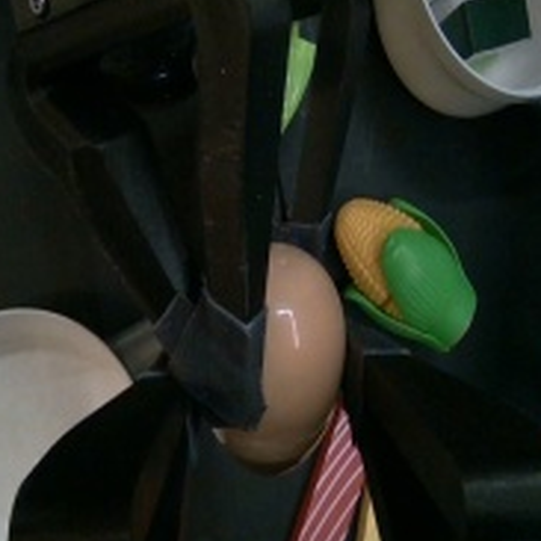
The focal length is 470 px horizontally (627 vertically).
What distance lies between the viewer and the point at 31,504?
70 mm

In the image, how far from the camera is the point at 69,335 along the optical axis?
21.8cm

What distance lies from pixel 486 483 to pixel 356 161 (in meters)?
0.224

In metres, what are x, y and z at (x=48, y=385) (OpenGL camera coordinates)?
(-0.114, -0.044, -0.231)

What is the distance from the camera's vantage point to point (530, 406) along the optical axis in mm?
304

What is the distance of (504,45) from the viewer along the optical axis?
0.268 m

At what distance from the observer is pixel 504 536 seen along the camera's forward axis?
0.237 feet

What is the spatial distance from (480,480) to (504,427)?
13 mm

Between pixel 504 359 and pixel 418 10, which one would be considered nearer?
pixel 418 10

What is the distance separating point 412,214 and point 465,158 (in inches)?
2.27

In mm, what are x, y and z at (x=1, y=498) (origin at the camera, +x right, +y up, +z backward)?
(-136, -86, -224)

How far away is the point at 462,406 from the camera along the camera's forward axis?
0.293ft

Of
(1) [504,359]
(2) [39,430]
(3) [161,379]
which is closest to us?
(3) [161,379]

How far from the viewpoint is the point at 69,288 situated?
242 mm

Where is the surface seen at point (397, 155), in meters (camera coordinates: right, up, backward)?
(0.078, 0.053, -0.290)

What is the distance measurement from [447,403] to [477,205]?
0.237m

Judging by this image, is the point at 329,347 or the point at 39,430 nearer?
the point at 329,347

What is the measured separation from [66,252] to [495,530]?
22.6cm

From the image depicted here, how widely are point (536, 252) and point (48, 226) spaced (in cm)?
30.0

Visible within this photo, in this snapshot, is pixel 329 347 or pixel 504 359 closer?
pixel 329 347

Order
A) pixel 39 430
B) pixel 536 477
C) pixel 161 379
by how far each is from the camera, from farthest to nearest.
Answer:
1. pixel 39 430
2. pixel 161 379
3. pixel 536 477

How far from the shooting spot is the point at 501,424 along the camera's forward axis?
0.272ft

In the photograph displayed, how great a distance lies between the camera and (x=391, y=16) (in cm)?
26.0
